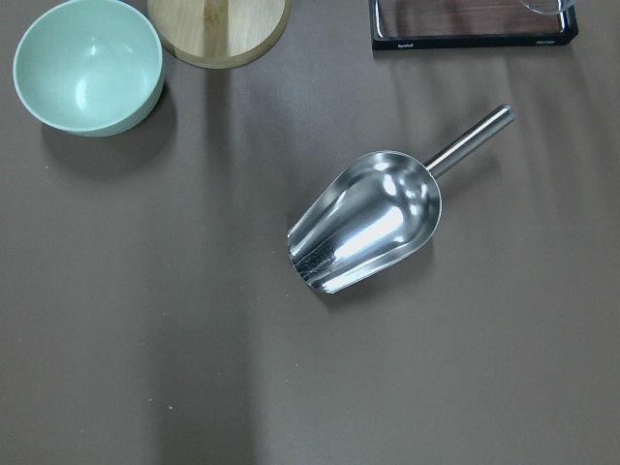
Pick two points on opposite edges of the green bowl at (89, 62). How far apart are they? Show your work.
Physical size ≈ 13.0 cm
Opposite edges: (14, 68), (162, 68)
Size in pixels = 162 - 14 = 148 px
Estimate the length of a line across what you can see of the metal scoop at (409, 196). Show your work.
Physical size ≈ 8.8 cm
Opposite edges: (367, 154), (437, 224)
Size in pixels = √((437 - 367)² + (224 - 154)²) = 99 px
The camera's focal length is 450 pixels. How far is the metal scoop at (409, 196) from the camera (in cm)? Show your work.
Depth = focal length × physical size / size in pixels = 450 × 8.8 / 99 = 40.0 cm
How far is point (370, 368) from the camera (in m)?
0.409
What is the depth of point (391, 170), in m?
0.410
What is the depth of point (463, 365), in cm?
41.0
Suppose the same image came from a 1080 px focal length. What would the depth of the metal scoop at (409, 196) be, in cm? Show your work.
Depth = focal length × physical size / size in pixels = 1080 × 8.8 / 99 = 96.0 cm
